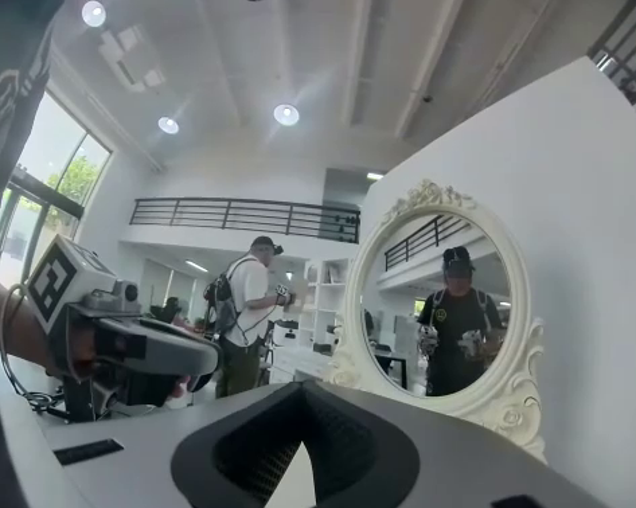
In this image, which is closer: the surface at column 257, row 156 or the surface at column 348, row 374? Answer in JSON. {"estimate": "surface at column 348, row 374"}
Report the depth value at the surface at column 205, row 260. I need it in metres. A rough figure will do. Answer in JSON. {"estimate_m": 4.8}
In this picture, how far from the camera is the surface at column 420, row 143 (metres)? A rough figure will do. Answer in JSON. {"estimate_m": 4.7}
